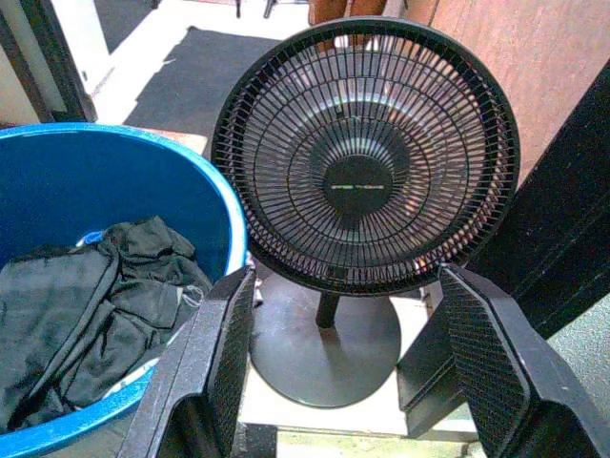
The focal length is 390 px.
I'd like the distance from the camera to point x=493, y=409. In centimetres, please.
~8.1 cm
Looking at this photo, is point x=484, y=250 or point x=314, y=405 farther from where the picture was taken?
Point x=314, y=405
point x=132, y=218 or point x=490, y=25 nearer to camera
Point x=132, y=218
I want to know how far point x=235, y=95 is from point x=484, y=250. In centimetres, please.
~35.0 cm
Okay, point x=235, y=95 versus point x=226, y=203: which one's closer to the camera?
Point x=226, y=203
